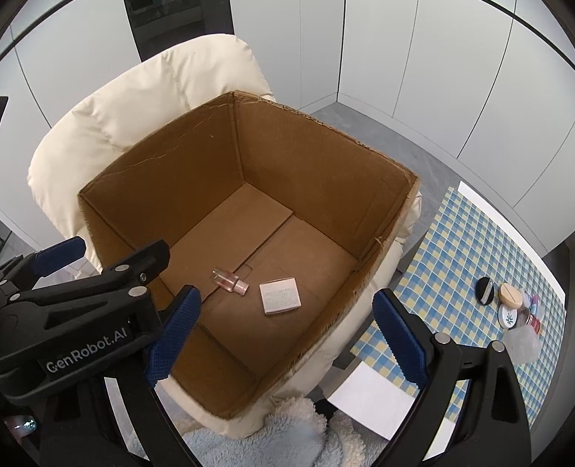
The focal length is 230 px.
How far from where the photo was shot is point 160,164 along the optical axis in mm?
279

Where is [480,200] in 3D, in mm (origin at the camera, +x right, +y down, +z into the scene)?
(462, -75, 399)

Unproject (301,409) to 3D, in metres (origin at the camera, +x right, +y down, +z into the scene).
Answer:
(0.019, 0.232, 0.236)

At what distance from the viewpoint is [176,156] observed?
0.964ft

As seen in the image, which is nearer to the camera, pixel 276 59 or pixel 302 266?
pixel 302 266

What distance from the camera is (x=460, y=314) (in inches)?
11.24

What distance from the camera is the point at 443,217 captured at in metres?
0.379

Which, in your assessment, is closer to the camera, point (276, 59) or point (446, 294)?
point (446, 294)

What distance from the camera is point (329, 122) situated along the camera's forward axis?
4.114ft

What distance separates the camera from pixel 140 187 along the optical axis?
272 millimetres

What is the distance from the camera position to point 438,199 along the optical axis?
0.951 meters

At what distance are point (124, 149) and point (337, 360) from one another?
0.519m

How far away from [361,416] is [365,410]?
10 mm

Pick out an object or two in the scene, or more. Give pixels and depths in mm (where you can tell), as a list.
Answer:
- pale blue fluffy blanket (284, 437)
- bench (470, 252): 339 mm

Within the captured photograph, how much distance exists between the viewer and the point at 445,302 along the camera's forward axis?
29.9 cm

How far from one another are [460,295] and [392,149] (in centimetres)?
105.1

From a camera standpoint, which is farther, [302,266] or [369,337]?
[302,266]

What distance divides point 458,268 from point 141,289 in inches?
17.51
